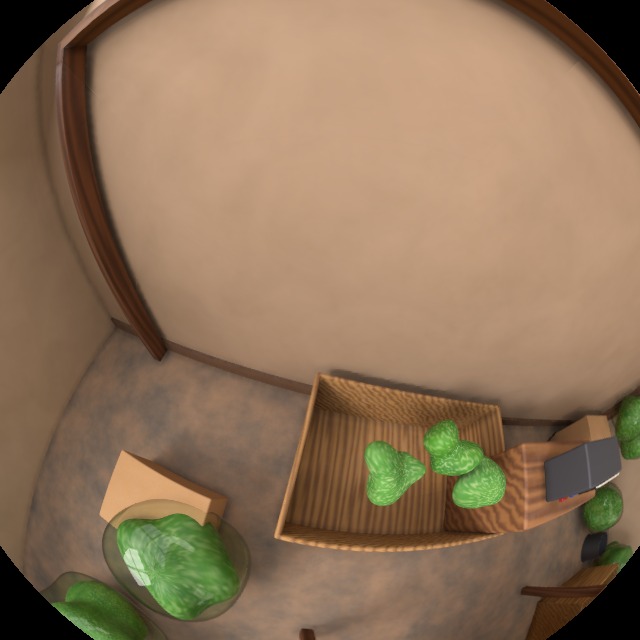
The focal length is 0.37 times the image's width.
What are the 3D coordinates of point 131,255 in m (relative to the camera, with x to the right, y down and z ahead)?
(-0.810, -0.277, 0.761)

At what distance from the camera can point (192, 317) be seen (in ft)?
3.218

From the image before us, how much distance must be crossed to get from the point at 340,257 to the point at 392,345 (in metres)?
0.401

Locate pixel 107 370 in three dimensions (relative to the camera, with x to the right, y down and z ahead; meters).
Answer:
(-1.398, 0.332, 1.082)

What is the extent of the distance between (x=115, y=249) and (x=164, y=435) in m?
0.938

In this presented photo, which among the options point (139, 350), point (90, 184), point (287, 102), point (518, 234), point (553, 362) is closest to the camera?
point (287, 102)

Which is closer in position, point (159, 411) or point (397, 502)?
point (397, 502)

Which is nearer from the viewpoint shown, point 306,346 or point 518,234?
point 518,234

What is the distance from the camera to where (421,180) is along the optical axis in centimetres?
42.0

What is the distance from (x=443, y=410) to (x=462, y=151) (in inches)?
40.96

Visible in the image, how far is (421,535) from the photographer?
697mm

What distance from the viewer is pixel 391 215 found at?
50.0 centimetres

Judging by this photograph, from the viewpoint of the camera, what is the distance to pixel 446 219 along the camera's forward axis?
46.9cm

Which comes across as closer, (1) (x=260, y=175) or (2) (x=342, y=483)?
(1) (x=260, y=175)

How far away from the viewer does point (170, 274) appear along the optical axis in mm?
800

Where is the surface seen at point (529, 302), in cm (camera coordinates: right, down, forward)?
(67.8, -5.7, 55.0)

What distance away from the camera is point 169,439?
3.082 feet

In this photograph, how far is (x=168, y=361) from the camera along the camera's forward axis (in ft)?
4.040

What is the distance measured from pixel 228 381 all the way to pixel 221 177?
105.4cm

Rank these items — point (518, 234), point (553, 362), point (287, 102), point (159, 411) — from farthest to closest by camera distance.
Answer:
point (159, 411) → point (553, 362) → point (518, 234) → point (287, 102)

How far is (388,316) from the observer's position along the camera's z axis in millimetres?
737

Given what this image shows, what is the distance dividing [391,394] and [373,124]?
3.029ft

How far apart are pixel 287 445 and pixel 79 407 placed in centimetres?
138.4
